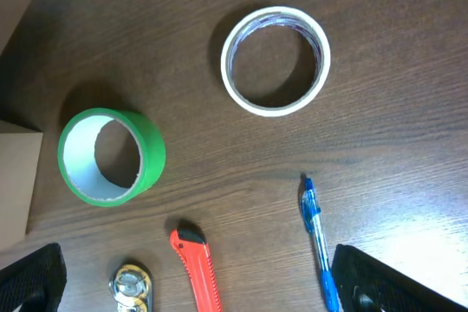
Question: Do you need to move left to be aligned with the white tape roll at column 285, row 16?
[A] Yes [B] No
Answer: B

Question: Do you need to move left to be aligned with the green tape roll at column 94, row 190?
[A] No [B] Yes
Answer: B

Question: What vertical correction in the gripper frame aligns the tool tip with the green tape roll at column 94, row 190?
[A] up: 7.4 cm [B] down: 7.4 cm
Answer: B

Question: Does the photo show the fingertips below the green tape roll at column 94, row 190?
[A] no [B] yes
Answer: B

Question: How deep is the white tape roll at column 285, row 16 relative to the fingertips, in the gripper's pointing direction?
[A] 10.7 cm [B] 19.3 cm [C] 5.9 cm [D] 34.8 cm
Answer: B

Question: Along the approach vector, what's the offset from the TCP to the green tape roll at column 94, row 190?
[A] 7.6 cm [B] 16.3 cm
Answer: B

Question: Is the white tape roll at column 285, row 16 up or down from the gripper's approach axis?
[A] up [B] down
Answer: A

